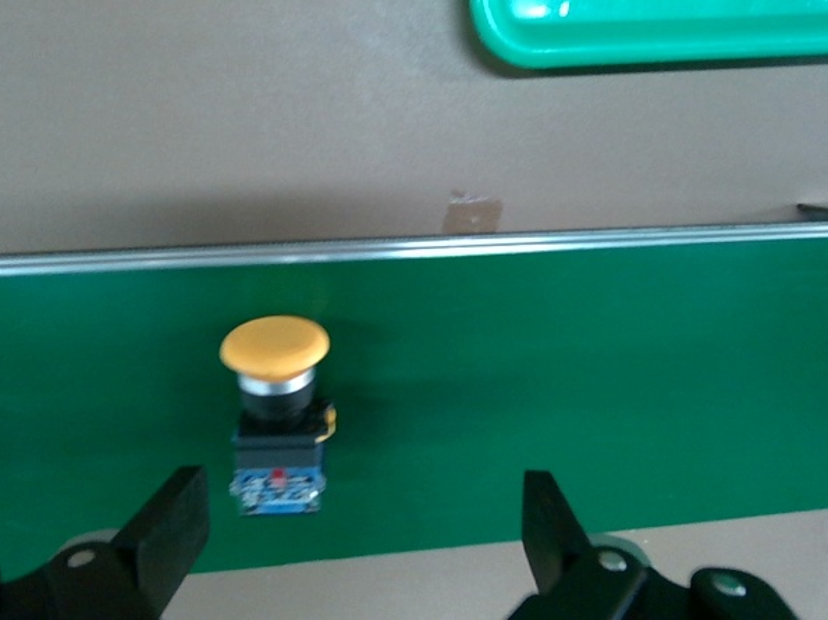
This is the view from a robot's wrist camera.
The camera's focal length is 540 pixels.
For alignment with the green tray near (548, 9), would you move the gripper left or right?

right

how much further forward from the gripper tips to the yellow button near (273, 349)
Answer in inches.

1.6 in

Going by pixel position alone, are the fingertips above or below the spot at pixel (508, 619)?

above

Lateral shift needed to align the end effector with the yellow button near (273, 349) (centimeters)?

3.8 cm to the left

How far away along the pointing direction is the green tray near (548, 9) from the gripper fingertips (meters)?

0.116 m

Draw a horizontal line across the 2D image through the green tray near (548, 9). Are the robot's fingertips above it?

no

